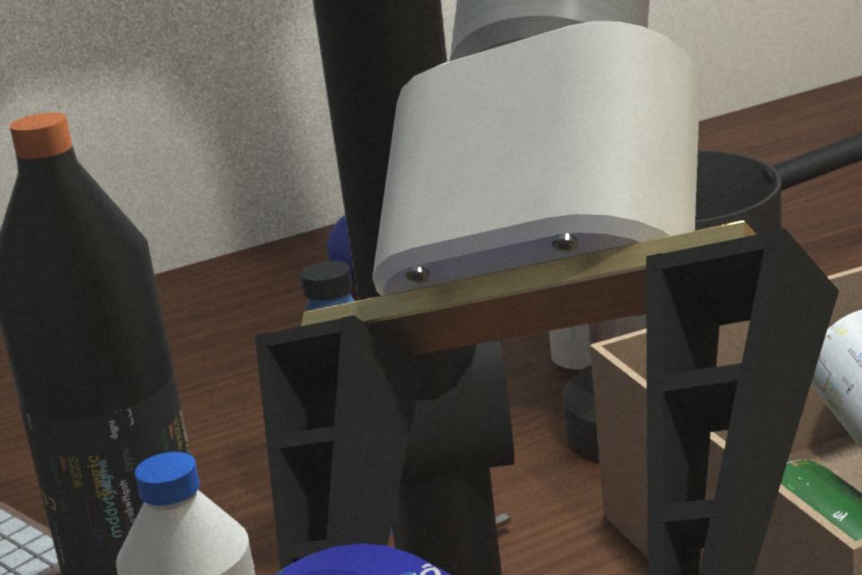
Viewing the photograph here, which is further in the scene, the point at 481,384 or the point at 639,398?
the point at 639,398

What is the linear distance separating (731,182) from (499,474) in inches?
15.54

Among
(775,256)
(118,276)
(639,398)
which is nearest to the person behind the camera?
(775,256)

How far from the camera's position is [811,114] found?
1660 mm

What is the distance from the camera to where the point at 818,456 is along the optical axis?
3.315 ft

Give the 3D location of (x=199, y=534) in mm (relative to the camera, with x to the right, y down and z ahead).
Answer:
(-114, 122, 765)

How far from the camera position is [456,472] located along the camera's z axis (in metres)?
0.716

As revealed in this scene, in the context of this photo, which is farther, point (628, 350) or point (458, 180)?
point (628, 350)

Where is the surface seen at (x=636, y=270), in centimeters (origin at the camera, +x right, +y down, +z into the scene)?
(3.8, -0.3, 28.9)

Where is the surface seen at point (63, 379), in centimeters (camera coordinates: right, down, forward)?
(-19.8, 5.0, 83.3)

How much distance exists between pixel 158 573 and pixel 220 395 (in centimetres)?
44.5

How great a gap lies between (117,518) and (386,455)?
1.902ft

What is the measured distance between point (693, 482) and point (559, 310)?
0.048 m

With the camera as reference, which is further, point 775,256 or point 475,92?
point 475,92

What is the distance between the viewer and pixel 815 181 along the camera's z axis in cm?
147.7

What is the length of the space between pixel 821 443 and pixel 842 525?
208mm

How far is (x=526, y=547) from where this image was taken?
3.140ft

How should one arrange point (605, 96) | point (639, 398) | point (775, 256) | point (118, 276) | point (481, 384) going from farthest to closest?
point (639, 398) → point (118, 276) → point (481, 384) → point (605, 96) → point (775, 256)

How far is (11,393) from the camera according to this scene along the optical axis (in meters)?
1.245

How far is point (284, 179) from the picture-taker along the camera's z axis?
58.27 inches

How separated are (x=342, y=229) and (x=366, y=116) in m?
0.719

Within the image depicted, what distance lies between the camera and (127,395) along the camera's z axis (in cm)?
84.6

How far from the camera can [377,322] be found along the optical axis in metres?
0.322
